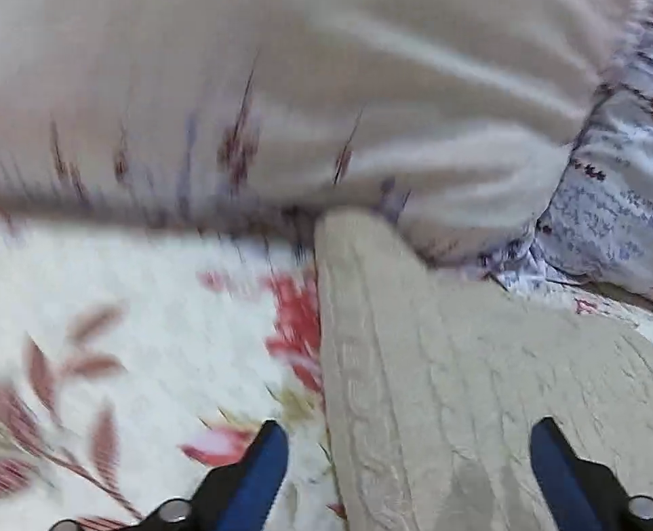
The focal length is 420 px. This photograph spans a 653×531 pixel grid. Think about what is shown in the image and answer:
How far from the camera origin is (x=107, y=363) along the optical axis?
0.172 metres

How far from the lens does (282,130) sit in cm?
20.6

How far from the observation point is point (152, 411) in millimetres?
162

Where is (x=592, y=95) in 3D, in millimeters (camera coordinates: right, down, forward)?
(199, -144, 262)

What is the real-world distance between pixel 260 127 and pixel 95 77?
3.63 inches

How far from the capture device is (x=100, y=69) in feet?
0.546

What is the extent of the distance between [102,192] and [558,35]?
0.949ft

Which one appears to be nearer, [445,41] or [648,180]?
[445,41]

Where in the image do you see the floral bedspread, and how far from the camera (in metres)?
[72,369], 0.164 metres

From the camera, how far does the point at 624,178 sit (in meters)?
0.286

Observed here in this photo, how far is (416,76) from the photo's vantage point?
0.199m

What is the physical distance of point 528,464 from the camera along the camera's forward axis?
12.7cm

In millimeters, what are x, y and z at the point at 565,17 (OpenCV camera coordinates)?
(137, -164, 197)

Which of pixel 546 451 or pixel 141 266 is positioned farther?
pixel 141 266

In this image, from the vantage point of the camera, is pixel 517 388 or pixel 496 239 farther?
pixel 496 239

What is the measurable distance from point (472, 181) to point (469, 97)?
0.176ft

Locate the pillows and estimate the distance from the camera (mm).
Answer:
[276,49], 177 mm

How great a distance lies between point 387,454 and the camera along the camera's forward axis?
124mm
